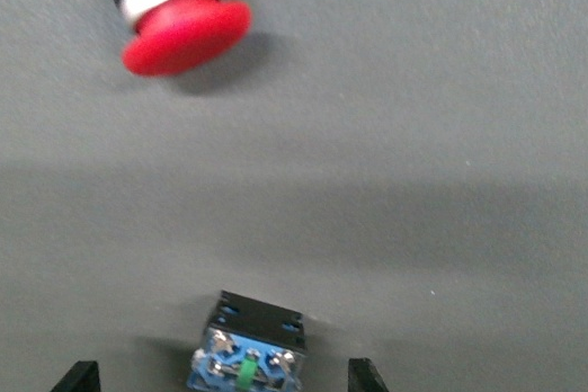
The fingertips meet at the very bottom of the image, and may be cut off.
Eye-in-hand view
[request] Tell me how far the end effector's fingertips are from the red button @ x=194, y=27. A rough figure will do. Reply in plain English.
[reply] The red button @ x=194, y=27 sits 5 inches from the gripper's fingertips.
